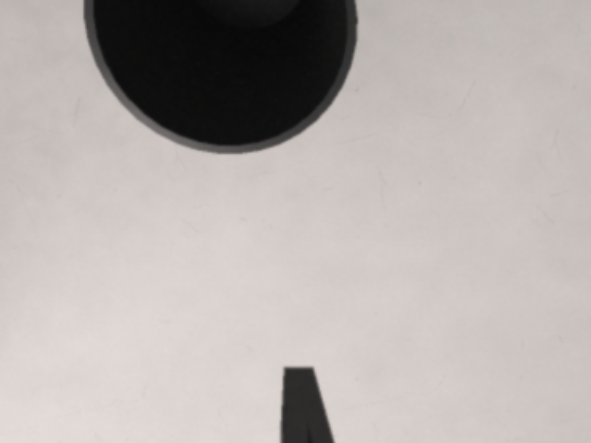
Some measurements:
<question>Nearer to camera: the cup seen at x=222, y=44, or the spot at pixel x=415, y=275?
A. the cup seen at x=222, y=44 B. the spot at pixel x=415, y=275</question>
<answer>A</answer>
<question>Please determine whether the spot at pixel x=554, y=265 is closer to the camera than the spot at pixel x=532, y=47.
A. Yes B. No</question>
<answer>B</answer>
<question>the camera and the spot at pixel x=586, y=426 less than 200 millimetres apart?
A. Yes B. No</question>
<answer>B</answer>
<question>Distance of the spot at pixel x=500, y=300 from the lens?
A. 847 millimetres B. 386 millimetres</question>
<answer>B</answer>
